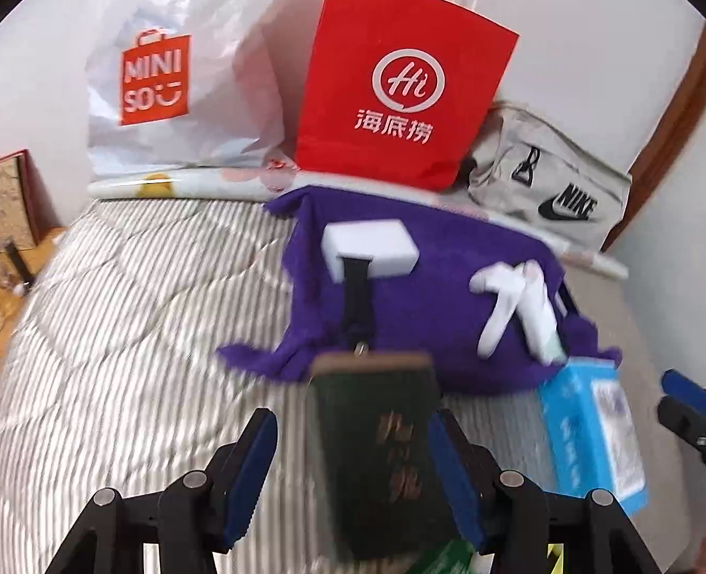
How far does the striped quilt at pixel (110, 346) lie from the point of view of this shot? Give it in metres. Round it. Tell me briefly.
From where the picture was taken, the striped quilt at pixel (110, 346) is about 0.21m away.

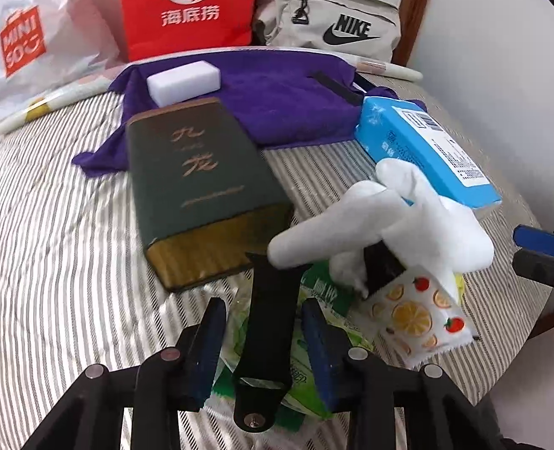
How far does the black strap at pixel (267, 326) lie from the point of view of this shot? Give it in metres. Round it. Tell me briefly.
From where the picture was taken, the black strap at pixel (267, 326) is about 0.11m away.

